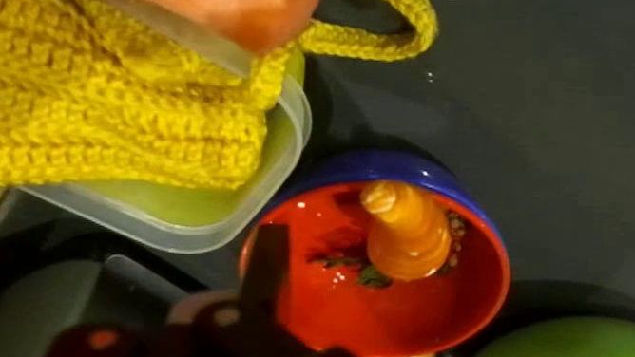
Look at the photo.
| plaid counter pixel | plaid counter not visible |
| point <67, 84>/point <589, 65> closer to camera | point <67, 84> |
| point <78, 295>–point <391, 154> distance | 7.2 inches |
